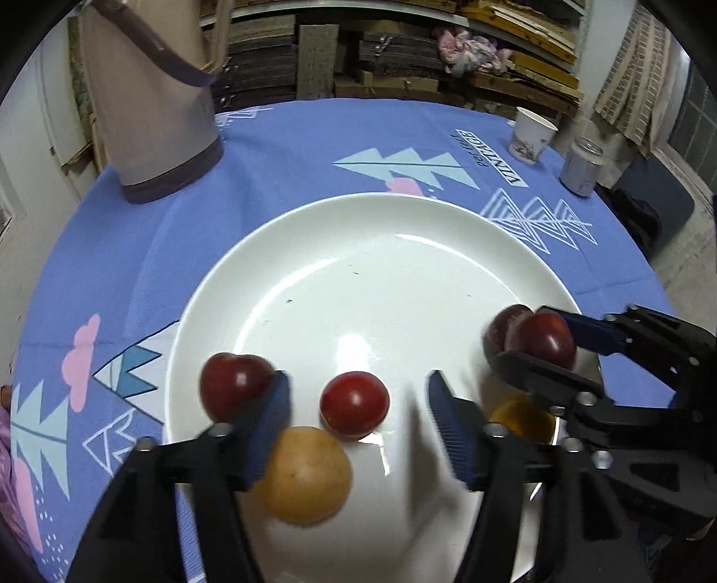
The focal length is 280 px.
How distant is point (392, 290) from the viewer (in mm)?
181

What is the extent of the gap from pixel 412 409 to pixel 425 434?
16 mm

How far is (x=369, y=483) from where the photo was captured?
11.9 centimetres

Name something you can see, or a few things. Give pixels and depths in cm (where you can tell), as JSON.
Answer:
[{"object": "dark red plum", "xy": [233, 383], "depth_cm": 10.6}, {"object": "small red fruit", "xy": [353, 403], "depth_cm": 11.2}, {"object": "paper cup", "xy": [531, 135], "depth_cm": 30.5}, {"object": "tan round fruit", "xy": [308, 475], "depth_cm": 9.4}, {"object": "drink can", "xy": [582, 166]}, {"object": "white plate", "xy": [359, 233], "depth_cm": 19.2}]

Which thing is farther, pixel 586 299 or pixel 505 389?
pixel 586 299

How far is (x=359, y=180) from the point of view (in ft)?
0.864

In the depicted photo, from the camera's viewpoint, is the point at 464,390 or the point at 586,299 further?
the point at 586,299

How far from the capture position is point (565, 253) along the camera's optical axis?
234 millimetres

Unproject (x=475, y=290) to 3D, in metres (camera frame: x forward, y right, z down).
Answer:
(0.184, 0.082, -0.011)

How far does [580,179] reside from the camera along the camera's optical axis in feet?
0.965

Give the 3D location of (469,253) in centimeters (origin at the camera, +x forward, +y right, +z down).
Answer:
(19.2, 8.2, -3.9)

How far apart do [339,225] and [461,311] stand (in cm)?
10.3

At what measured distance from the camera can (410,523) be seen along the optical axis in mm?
107

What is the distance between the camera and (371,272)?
0.186m

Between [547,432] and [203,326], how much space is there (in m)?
0.187

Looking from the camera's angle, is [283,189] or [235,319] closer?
[235,319]

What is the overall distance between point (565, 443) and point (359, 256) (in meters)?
0.165

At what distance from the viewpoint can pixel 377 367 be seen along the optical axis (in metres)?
0.154
